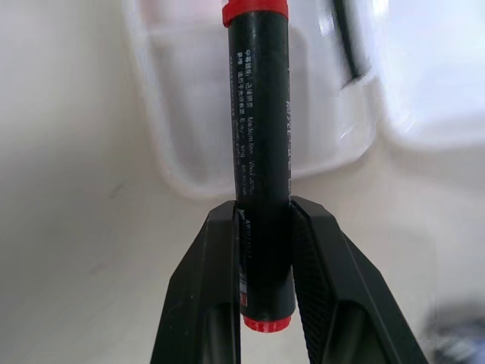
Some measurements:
the black barrel at x=257, y=136 distance to camera: 0.09m.
the black barrel at x=257, y=136 distance from the spot at x=190, y=40: 0.07m.
the spot at x=246, y=309–the spot at x=262, y=36 distance: 0.08m.
the spot at x=190, y=40 range from camera: 0.13m.
farther of the spot at x=351, y=55 and the spot at x=262, y=36: The spot at x=351, y=55.
distant one of the spot at x=91, y=55, the spot at x=246, y=309: The spot at x=91, y=55.
